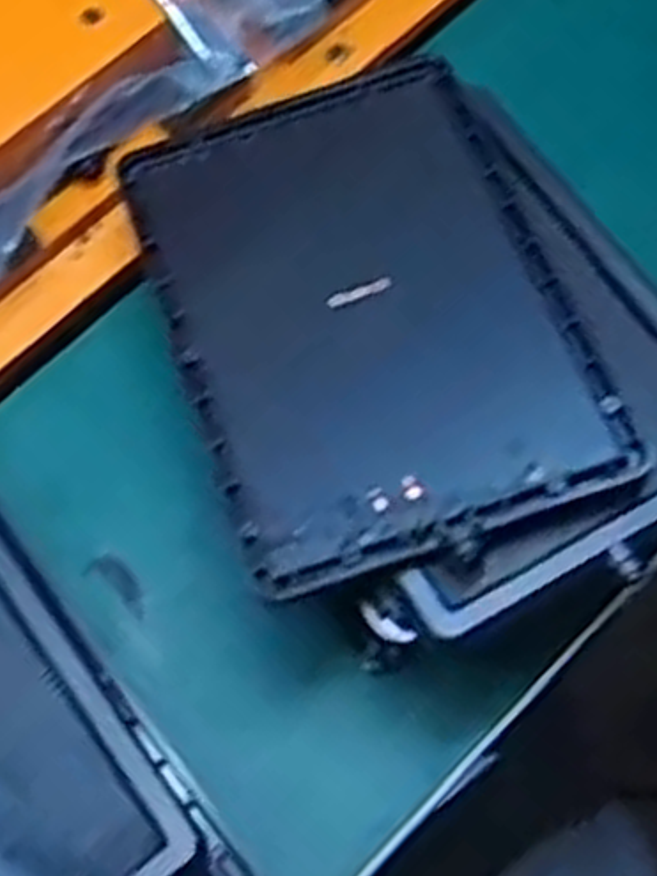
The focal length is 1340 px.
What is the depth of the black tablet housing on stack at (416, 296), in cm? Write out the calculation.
Edge pixels: (303, 98), (464, 552)
Real size ≈ 14.7 cm
Size in pixels = √((464 - 303)² + (552 - 98)²) = 482 px
Depth = focal length × real size / size in pixels = 1340 × 14.7 / 482 = 40.9 cm
